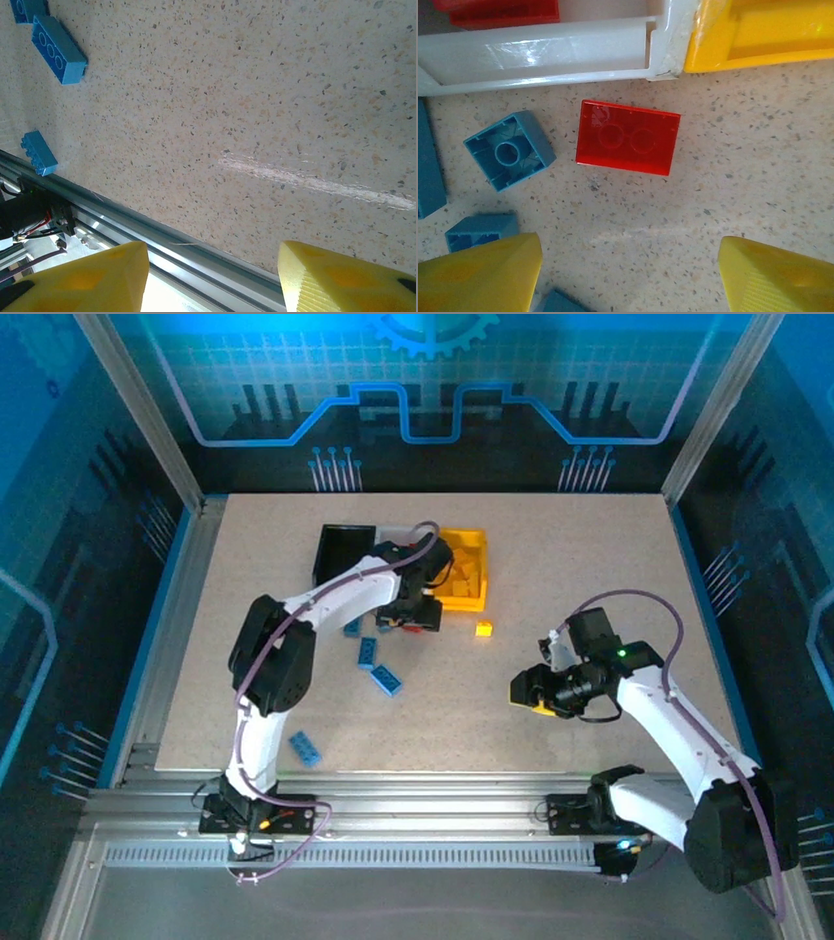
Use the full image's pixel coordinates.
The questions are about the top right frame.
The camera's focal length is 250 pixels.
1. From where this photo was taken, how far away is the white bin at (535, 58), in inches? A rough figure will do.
It's 4 in away.
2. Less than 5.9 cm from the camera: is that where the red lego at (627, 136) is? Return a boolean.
False
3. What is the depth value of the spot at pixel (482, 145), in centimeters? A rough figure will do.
Maybe 13 cm.
